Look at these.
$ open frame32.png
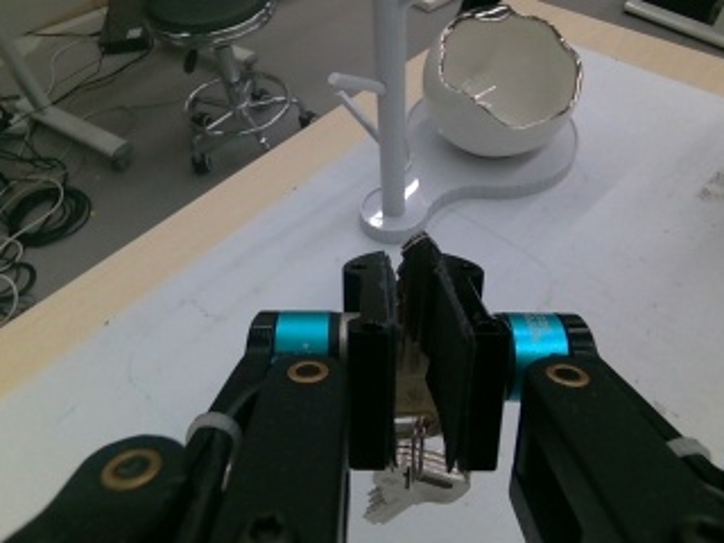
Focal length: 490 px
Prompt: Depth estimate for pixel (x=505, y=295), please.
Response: It's 38.0cm away.

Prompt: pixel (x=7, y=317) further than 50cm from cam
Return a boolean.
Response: true

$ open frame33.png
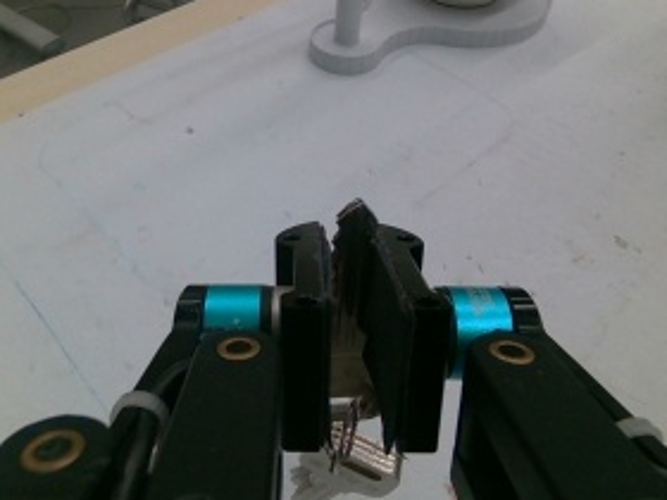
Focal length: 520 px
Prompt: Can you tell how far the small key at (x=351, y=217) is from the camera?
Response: Roughly 11.4cm.

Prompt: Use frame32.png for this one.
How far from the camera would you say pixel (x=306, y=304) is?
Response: It's about 38.3cm away.

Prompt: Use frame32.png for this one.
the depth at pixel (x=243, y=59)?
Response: About 170.9cm from the camera.

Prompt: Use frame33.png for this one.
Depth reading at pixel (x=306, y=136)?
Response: Around 35.4cm.

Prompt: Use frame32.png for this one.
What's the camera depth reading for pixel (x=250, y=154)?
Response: 149.9cm or so.

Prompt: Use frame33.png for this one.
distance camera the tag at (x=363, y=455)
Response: The tag at (x=363, y=455) sits about 9.7cm away.

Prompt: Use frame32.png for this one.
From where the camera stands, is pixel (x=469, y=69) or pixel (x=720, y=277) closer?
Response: Looks like pixel (x=720, y=277).

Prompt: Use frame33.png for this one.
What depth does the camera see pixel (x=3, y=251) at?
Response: I'd say 27.5cm.

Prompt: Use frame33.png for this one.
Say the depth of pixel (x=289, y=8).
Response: Estimated at 45.6cm.

